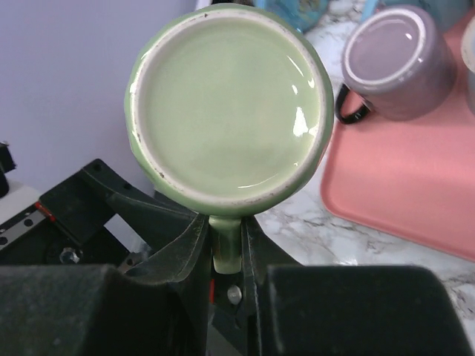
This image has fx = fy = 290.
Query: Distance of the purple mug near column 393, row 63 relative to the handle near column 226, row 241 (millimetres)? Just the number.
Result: 233
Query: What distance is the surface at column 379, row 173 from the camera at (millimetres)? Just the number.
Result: 335
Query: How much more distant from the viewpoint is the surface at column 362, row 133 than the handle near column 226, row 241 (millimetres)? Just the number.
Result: 232
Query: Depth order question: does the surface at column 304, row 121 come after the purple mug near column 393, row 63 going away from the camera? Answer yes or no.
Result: No
